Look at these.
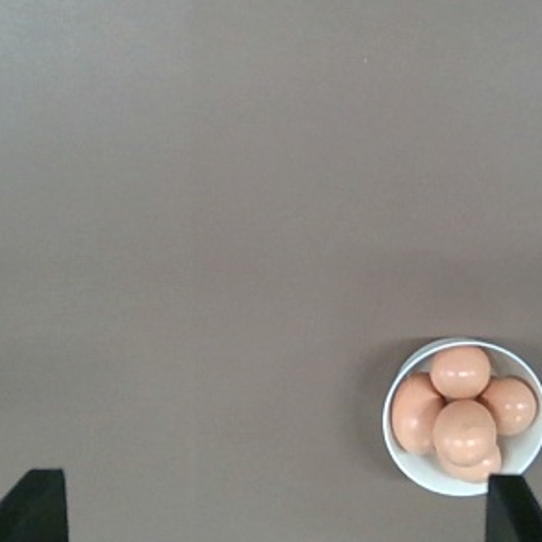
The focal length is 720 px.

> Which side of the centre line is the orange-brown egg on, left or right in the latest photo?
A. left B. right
B
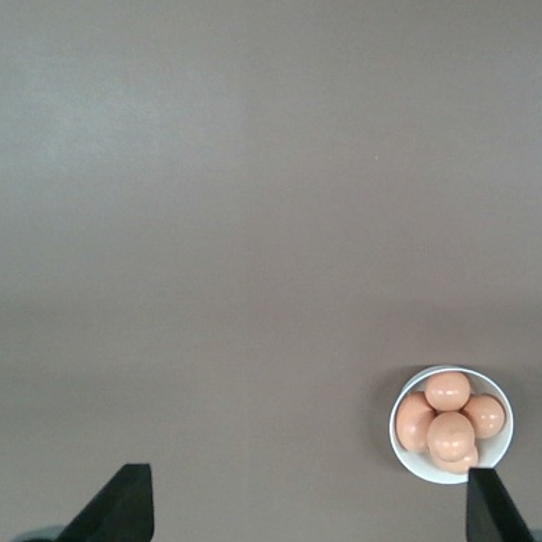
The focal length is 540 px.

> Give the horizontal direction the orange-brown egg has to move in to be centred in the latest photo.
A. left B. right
A
